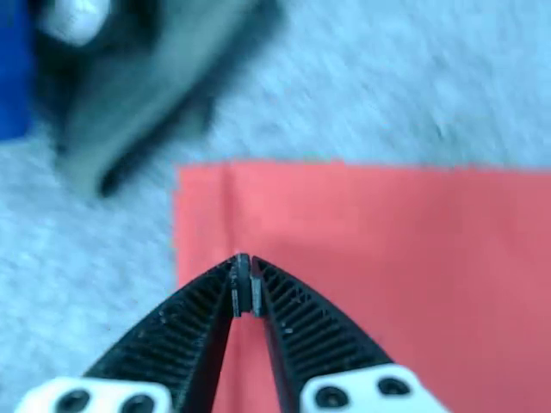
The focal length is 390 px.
With the spot at pixel (236, 298) set to zero depth, the spot at pixel (434, 150) sits at 4.5 centimeters.
The distance of the red shirt at (387, 258) from the spot at pixel (434, 150) is about 4.8 centimeters.
Taking depth into account, the spot at pixel (236, 298) and the spot at pixel (352, 275) are 5.8 centimeters apart.
The depth of the red shirt at (387, 258) is 15.6 centimeters.
From the lens, the spot at pixel (201, 181) is about 15.3 centimeters away.
The spot at pixel (156, 25) appears at a camera distance of 13.9 centimeters.
The spot at pixel (352, 275) is at a depth of 15.5 centimeters.
